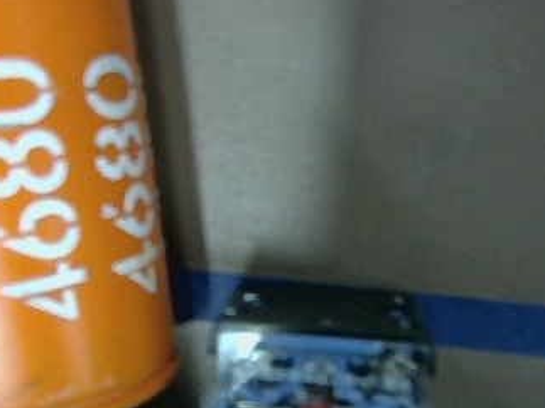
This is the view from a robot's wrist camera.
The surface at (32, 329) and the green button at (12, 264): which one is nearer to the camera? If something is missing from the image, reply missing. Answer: missing
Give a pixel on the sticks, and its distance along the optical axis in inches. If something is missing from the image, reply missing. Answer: missing
Quick check: how far is the surface at (41, 309) from the surface at (284, 260)? Answer: 2.1 inches
What's the distance from my viewpoint to the surface at (312, 22)? Answer: 5.4 inches
